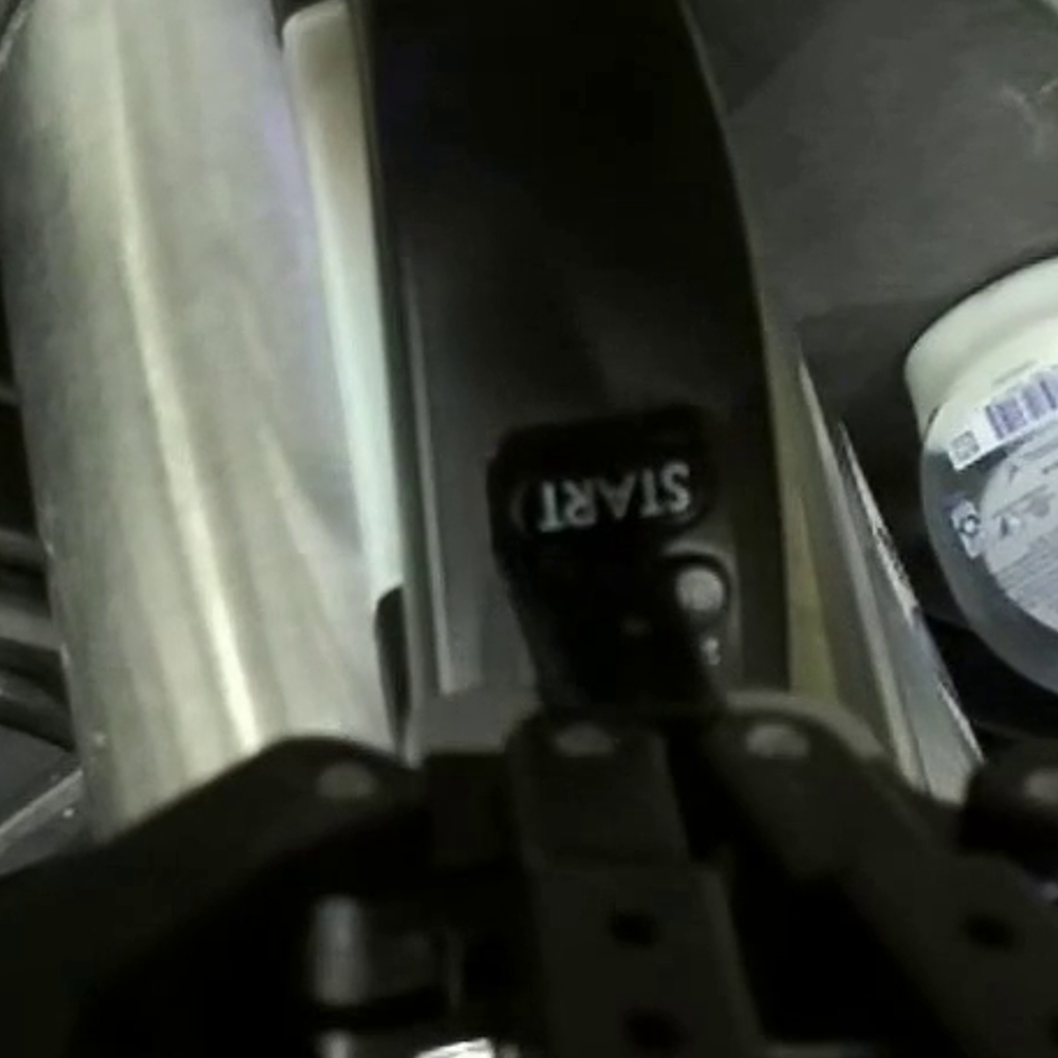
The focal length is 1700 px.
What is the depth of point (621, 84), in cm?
18.5
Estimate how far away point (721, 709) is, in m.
0.136
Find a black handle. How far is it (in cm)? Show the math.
Pixel: (575, 339)
Edge pixels: (383, 264), (737, 201)
Apparent size = √((737 - 383)² + (264 - 201)²) = 360 px
Physical size ≈ 3.8 cm
Distance from the camera = focal length × physical size / apparent size = 1700 × 3.8 / 360 = 17.9 cm
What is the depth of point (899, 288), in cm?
45.3
